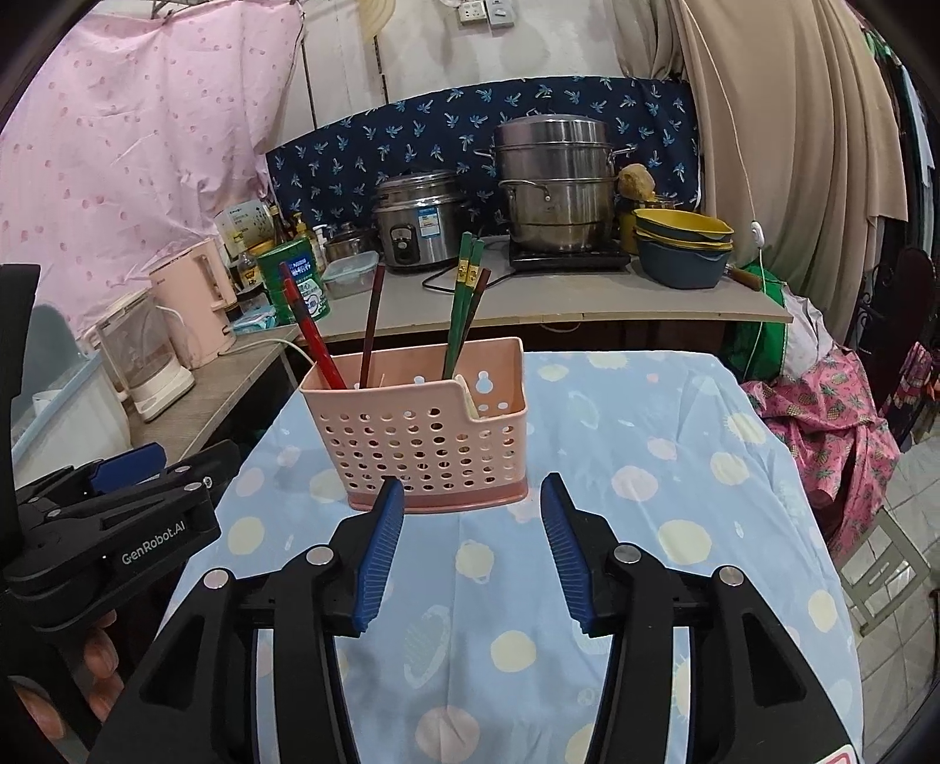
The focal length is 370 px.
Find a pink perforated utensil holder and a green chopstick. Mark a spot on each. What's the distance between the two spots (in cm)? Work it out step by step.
Pink perforated utensil holder: at (409, 428), depth ≈ 28.8 cm
Green chopstick: at (468, 237), depth ≈ 25.3 cm
Difference across the image ≈ 15.1 cm
Depth difference = 28.8 − 25.3 = 3.5 cm
Total distance = √(difference across the image² + depth difference²) = √(15.1² + 3.5²) = 15.5 cm
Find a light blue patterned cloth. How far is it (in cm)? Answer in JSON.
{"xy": [474, 664], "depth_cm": 21.8}
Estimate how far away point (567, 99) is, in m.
0.78
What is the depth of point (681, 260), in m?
0.61
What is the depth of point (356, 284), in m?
0.83
